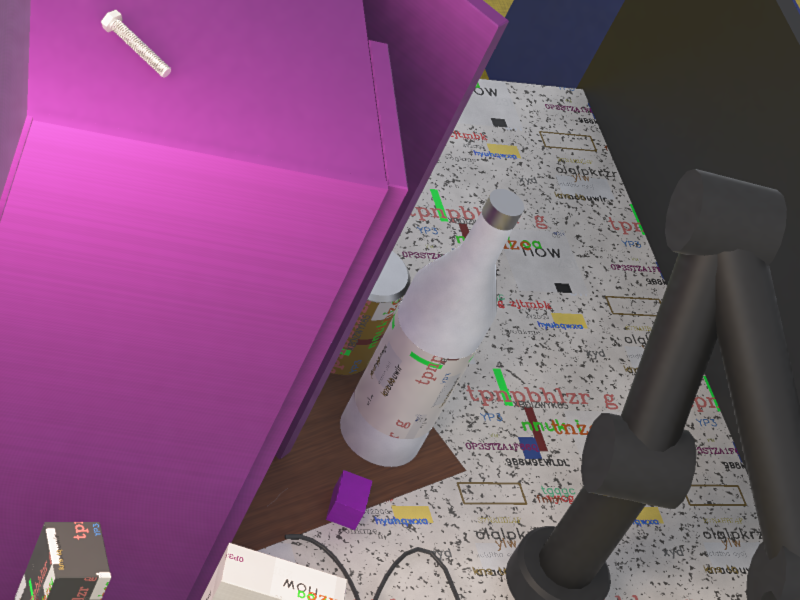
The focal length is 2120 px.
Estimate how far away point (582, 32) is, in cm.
349.3
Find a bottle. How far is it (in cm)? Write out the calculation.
Pixel: (430, 342)
Edges: (400, 303), (477, 348)
Size in the image = √((477 − 400)² + (348 − 303)²) = 89 px
Physical size ≈ 7.5 cm
Distance = focal length × physical size ÷ size in the image = 2120 × 7.5 ÷ 89 = 178.7 cm
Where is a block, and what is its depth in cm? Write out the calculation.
Pixel: (349, 500)
Edges: (340, 524), (358, 476)
Size in the image = √((358 − 340)² + (524 − 476)²) = 51 px
Physical size ≈ 4.5 cm
Distance = focal length × physical size ÷ size in the image = 2120 × 4.5 ÷ 51 = 187.1 cm
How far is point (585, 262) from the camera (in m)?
2.159
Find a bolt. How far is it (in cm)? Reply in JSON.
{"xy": [134, 42], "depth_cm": 132.9}
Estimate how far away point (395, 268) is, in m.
1.886
